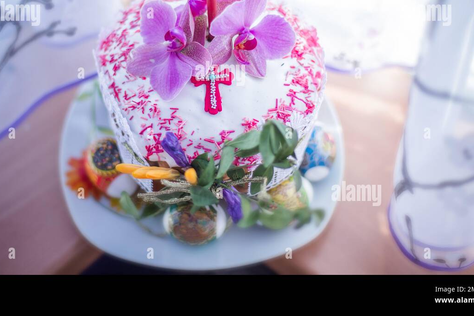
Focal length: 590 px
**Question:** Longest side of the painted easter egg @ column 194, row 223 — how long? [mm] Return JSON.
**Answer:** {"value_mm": 53}

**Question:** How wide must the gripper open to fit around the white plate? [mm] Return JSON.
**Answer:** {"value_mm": 230}

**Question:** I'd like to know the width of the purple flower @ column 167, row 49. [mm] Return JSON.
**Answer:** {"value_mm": 74}

